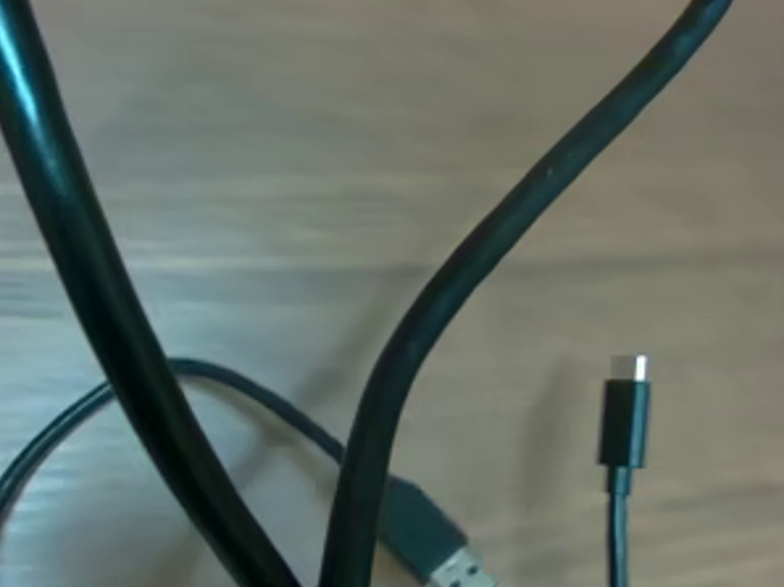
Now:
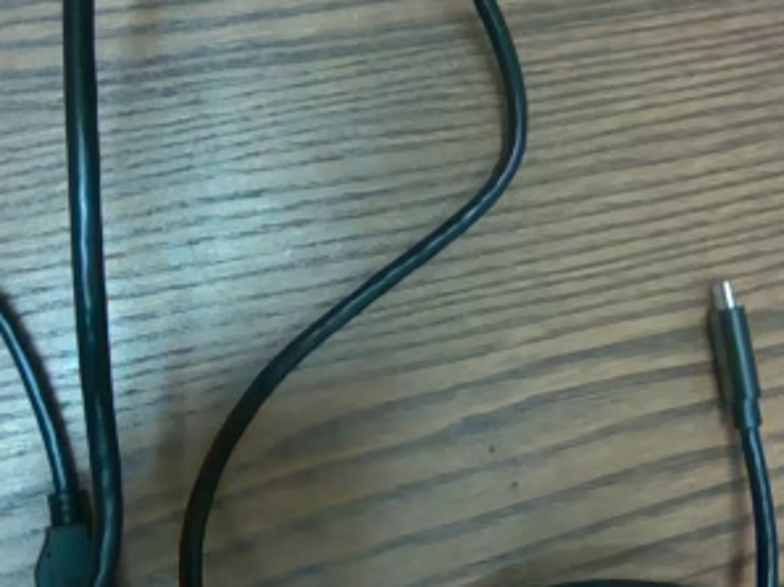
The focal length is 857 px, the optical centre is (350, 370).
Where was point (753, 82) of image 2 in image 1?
[744, 321]
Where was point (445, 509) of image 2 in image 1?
out of view
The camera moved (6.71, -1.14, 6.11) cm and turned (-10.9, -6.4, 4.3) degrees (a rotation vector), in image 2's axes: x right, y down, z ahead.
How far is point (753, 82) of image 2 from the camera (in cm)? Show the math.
In image 1: (744, 321)
Lens distortion: small
Without the rotation = (744, 321) rotated by (10.9, 6.4, -4.3) degrees = (871, 108)
Parallax in x = 871 - 753 = 118 px
Pixels from centre = 871 - 350 = 521 px
Depth = (focal length × move right - pixels from centre × move ahead) / parallax = (857 × 6.71 - 521 × 6.11) / 118 = (5750.47 - 3183.31) / 118 = 2567.16 / 118 = 21.8 cm
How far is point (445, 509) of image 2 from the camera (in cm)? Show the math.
In image 1: out of view, so can't triangulate
Depth by eye ≈ 20.5 cm
